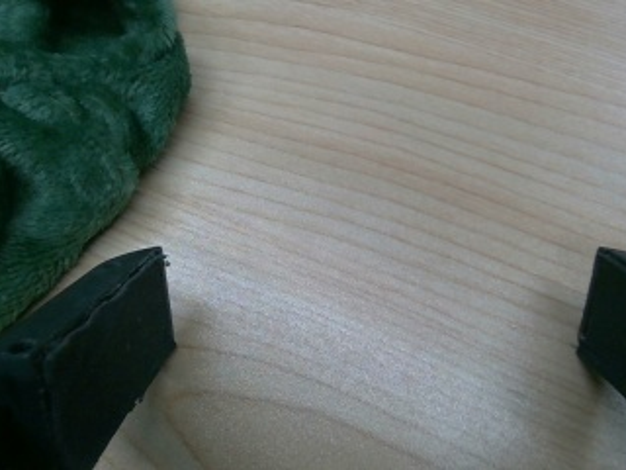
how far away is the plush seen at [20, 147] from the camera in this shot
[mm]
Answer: 101mm
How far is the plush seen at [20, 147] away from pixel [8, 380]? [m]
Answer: 0.07m
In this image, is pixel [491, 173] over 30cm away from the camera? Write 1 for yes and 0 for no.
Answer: 0
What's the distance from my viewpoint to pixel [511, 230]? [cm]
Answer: 10cm
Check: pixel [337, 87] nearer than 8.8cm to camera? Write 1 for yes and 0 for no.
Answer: 0
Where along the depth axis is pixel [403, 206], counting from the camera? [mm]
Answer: 108mm
